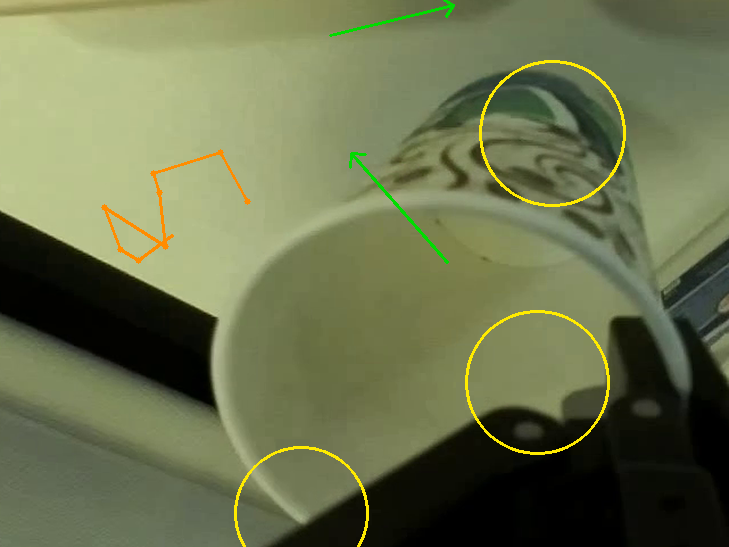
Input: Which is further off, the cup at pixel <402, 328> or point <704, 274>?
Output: point <704, 274>
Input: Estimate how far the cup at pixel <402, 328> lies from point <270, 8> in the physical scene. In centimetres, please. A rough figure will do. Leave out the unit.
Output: 11
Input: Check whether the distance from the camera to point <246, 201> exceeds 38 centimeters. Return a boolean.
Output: false
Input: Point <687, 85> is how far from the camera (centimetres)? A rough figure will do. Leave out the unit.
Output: 26
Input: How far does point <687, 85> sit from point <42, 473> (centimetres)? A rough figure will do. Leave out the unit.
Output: 28
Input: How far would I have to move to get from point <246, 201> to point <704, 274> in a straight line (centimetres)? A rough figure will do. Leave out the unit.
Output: 16
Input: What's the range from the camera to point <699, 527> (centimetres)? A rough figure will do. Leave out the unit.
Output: 9
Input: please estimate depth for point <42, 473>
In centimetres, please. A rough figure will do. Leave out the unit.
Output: 35
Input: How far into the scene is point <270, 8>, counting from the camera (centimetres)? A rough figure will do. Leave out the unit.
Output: 26
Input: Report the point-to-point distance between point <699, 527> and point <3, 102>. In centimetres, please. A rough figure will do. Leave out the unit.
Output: 26
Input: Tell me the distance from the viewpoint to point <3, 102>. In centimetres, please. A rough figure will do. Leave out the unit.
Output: 28
